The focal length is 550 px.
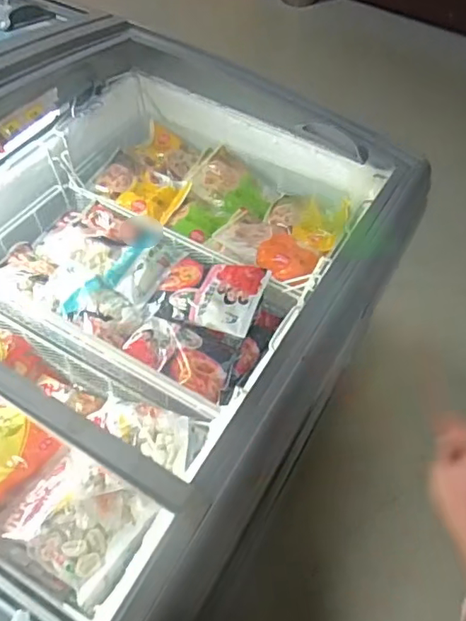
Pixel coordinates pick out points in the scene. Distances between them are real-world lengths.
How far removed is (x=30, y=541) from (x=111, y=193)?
755 millimetres

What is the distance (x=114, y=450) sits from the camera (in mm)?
660

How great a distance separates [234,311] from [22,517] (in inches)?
19.47

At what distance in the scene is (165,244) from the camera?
1141 millimetres

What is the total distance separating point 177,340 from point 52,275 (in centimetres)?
29.5

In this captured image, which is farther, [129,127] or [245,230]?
[129,127]

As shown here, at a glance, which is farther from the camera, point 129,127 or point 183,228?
point 129,127

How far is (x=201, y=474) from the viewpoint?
661 millimetres

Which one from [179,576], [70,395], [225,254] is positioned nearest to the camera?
[179,576]

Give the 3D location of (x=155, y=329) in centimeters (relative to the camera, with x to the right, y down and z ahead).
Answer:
(-14.5, 3.6, 103.7)

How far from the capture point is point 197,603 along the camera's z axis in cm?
63.6

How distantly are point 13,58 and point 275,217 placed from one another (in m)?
0.639

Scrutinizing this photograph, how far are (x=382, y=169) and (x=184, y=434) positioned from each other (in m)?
0.688

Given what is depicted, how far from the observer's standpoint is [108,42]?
118.2 cm

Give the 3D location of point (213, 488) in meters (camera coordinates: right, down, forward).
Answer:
(-0.023, 0.208, 0.647)

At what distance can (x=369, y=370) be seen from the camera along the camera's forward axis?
183.3cm

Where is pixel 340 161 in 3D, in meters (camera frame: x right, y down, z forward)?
(0.234, -0.326, 1.192)

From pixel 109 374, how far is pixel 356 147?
2.145 ft

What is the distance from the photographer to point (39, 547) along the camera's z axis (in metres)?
0.779

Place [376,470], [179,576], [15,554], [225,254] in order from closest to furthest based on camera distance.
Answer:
1. [179,576]
2. [15,554]
3. [225,254]
4. [376,470]

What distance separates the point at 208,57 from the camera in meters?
1.196

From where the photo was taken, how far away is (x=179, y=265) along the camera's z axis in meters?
1.131
